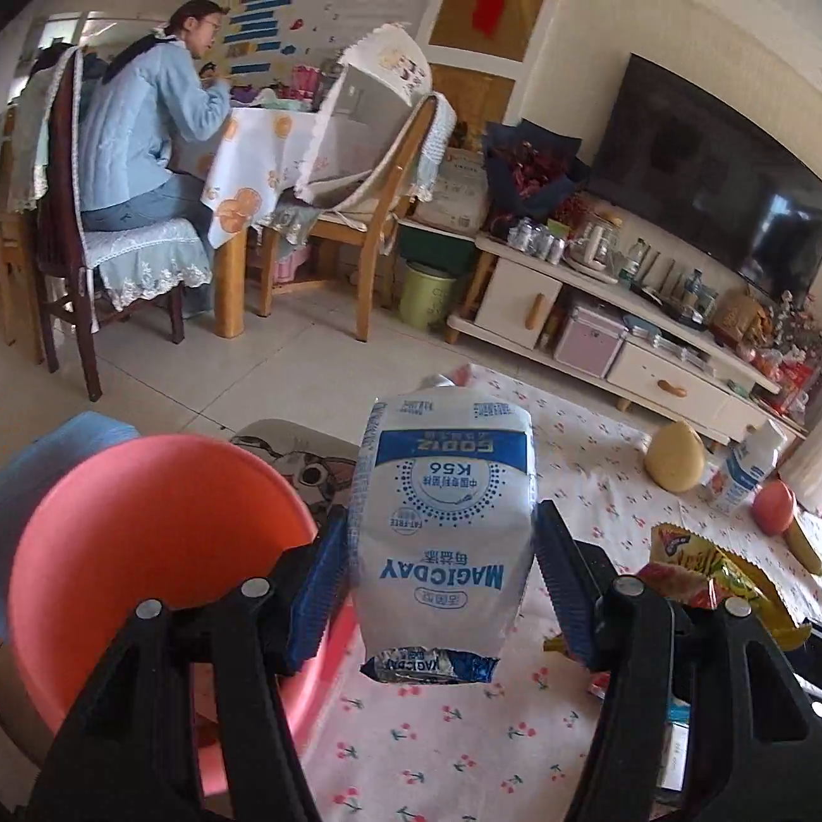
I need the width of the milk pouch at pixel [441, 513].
54mm

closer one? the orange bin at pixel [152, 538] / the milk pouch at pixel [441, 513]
the milk pouch

